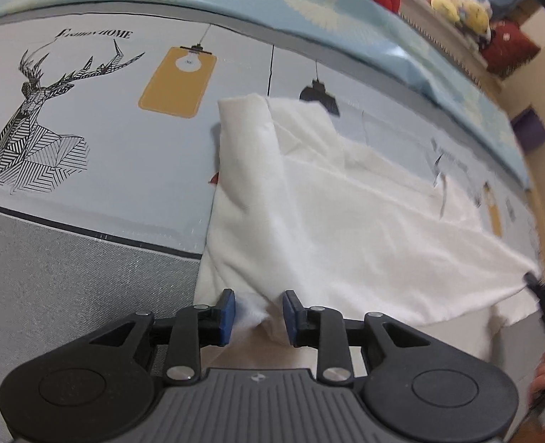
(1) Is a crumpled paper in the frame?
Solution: no
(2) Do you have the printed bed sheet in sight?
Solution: yes
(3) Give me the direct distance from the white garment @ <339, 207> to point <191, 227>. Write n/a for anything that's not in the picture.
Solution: 12.3 cm
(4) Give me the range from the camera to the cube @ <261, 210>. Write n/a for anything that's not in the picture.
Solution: n/a
